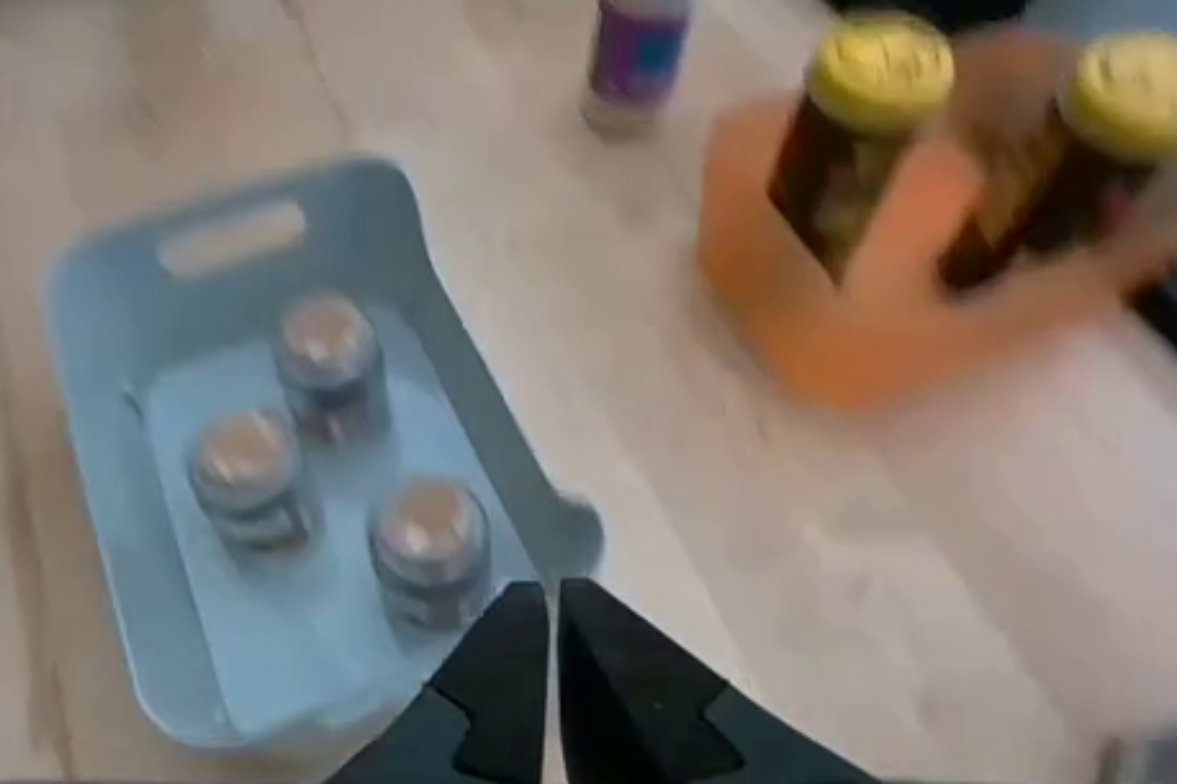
- Can you tell me if the white-lidded jar seen at [430, 530] is too wide for a gripper that opens to 8 cm? (Y/N)
= N
- What horizontal direction, left or right, takes the white-lidded jar seen at [430, 530] to the spice jar seen at [882, 65] in this picture?
= right
- With respect to the white-lidded jar seen at [430, 530], does the spice jar seen at [882, 65] appear down or up in the frame?
= up
